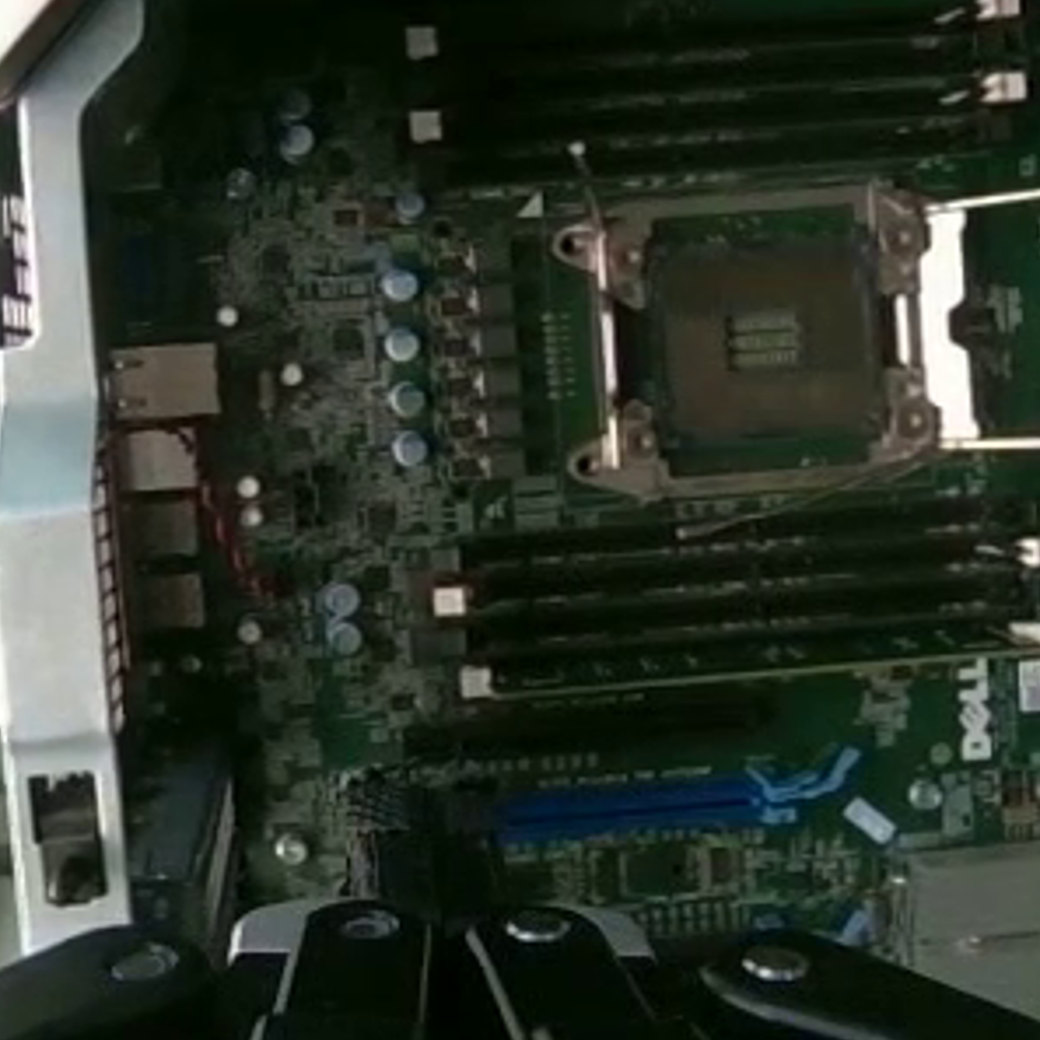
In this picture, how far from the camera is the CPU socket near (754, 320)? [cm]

34.9 cm

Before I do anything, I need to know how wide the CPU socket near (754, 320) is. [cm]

8.1 cm

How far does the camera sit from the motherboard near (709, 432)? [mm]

349 mm

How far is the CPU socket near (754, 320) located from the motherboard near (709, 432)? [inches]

1.2 in

